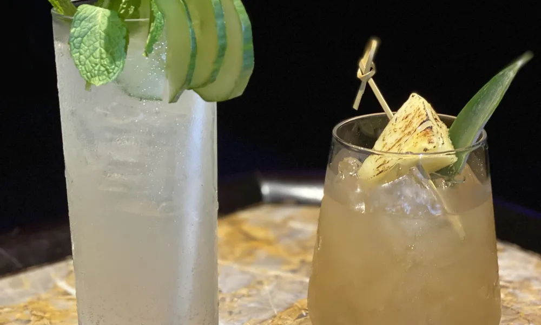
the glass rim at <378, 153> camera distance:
41.7 cm
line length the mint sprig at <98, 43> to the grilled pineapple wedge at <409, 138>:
14.5 cm
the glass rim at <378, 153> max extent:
7.2 cm
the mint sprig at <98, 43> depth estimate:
38.9 cm
